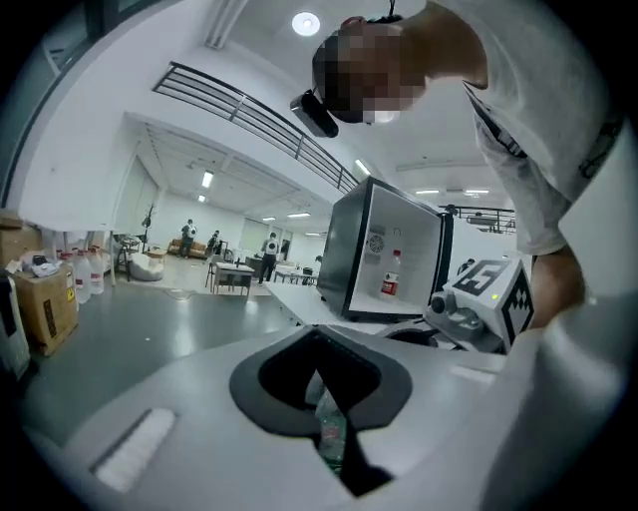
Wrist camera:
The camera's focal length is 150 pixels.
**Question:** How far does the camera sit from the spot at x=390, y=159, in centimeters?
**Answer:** approx. 569 centimeters

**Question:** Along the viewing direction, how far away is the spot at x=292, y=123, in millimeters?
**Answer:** approx. 2909 millimeters

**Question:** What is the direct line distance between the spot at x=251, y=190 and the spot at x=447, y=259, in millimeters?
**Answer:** approx. 4906 millimeters

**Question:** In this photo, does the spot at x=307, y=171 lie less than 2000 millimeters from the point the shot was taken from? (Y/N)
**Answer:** N

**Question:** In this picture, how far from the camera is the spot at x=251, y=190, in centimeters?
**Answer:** approx. 427 centimeters

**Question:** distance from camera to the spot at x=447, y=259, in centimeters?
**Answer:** approx. 52 centimeters

